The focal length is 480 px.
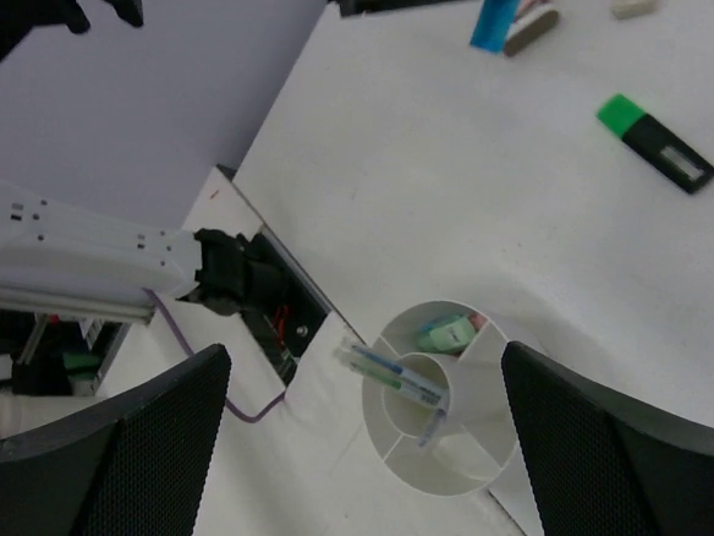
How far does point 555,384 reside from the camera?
0.341ft

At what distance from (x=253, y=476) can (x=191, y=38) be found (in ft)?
2.000

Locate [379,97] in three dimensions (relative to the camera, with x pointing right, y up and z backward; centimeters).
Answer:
(2.9, 21.4, -60.7)

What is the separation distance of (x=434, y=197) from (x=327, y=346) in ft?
0.706

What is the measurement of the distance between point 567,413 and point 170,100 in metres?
0.760

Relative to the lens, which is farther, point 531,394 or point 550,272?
point 550,272

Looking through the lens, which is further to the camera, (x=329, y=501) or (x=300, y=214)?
(x=300, y=214)

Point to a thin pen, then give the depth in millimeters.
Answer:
(382, 361), 349 millimeters

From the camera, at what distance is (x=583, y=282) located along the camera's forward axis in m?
0.399

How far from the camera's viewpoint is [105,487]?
0.079 meters

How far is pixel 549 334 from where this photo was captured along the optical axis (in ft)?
1.342

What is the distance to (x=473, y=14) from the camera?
0.532 metres

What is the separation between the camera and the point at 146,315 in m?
0.877

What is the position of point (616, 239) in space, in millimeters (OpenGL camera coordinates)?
(214, 24, -388)

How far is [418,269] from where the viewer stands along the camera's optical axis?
1.692ft

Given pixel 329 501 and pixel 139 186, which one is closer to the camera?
pixel 329 501

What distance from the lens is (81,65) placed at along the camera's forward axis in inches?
25.30

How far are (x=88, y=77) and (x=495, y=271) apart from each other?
1.931ft
